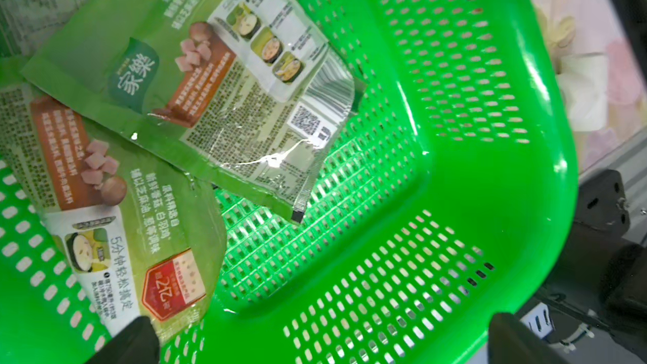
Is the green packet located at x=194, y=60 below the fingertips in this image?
No
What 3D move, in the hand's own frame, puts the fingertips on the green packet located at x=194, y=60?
6.4 cm left, 4.3 cm up, 10.8 cm forward
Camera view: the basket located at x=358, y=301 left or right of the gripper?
Right
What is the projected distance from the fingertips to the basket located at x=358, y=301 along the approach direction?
9.9 cm
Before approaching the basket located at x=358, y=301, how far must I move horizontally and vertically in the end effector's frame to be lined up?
2.4 cm right, 10.9 cm down
